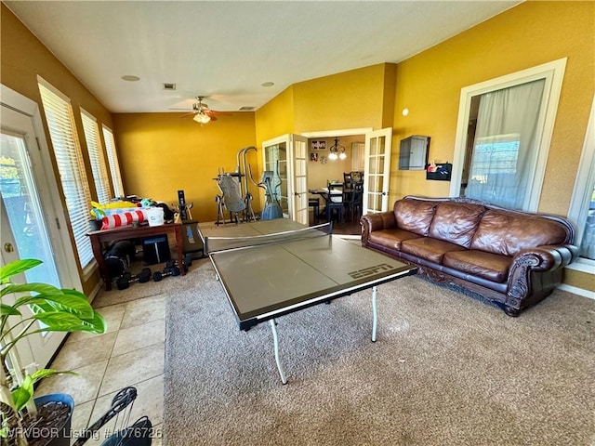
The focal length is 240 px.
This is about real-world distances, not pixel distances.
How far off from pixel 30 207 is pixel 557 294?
16.5 feet

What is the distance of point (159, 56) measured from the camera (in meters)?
3.15

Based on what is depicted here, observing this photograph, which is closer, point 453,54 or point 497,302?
point 497,302

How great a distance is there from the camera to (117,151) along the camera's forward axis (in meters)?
5.74

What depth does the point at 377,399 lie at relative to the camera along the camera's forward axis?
149 cm

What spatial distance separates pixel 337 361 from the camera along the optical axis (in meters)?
1.78

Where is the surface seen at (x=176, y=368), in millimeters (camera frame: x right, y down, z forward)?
(-886, 1062, 1767)

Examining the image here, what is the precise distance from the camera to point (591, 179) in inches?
92.1

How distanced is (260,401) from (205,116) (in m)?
4.75

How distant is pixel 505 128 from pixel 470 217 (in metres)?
1.12

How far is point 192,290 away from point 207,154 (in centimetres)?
452

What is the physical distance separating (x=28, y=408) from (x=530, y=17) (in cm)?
482

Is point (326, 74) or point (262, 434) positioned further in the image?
point (326, 74)

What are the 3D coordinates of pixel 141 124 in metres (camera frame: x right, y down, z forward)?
(-3.77, -2.40, 5.86)

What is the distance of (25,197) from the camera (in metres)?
1.90

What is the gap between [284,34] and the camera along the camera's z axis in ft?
9.30

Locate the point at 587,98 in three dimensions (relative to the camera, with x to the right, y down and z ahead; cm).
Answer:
(273, -117, 228)

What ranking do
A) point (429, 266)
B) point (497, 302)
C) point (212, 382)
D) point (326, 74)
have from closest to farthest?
point (212, 382)
point (497, 302)
point (429, 266)
point (326, 74)

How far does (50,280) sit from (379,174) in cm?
447

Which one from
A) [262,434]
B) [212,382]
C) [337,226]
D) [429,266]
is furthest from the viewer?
[337,226]

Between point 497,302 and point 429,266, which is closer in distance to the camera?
point 497,302

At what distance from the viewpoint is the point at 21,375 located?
1.02 m

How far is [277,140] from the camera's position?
16.7ft
